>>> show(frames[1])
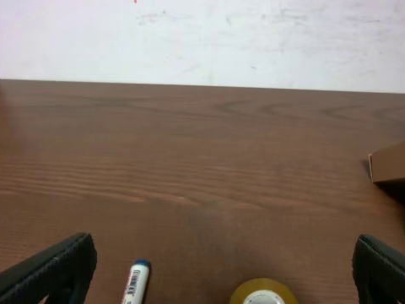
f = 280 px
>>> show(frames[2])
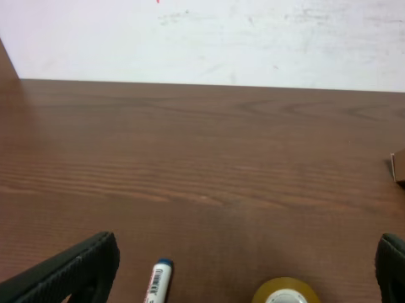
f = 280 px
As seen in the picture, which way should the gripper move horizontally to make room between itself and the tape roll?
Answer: left
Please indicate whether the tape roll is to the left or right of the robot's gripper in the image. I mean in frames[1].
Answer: right
